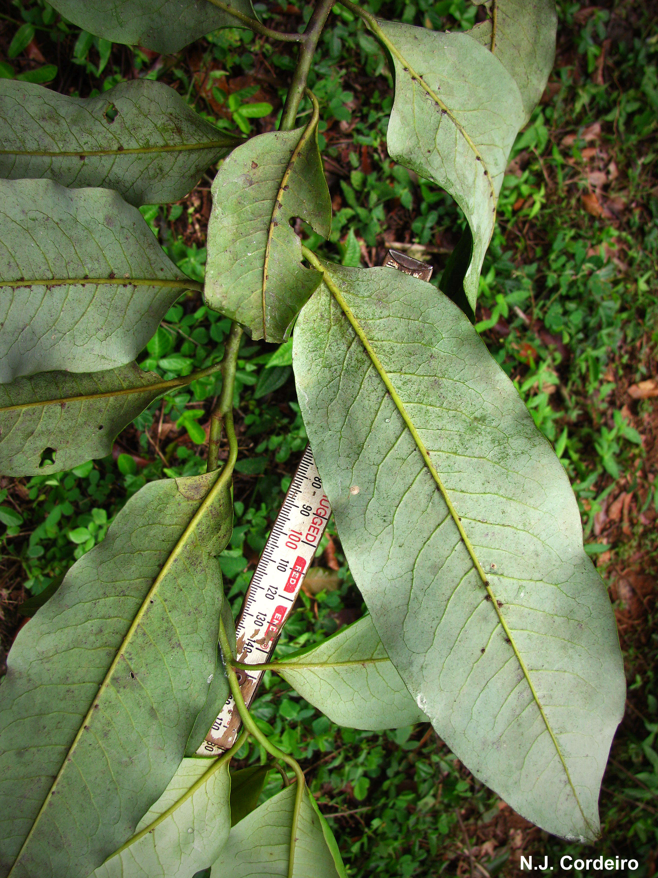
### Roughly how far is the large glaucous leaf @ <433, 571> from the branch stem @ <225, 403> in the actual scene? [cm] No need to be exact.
10

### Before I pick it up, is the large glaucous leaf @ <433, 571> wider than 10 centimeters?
No

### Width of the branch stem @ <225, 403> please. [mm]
6

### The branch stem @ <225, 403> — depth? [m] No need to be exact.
0.27

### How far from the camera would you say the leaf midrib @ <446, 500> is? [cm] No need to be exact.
22

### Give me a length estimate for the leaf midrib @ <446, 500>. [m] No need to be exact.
0.21

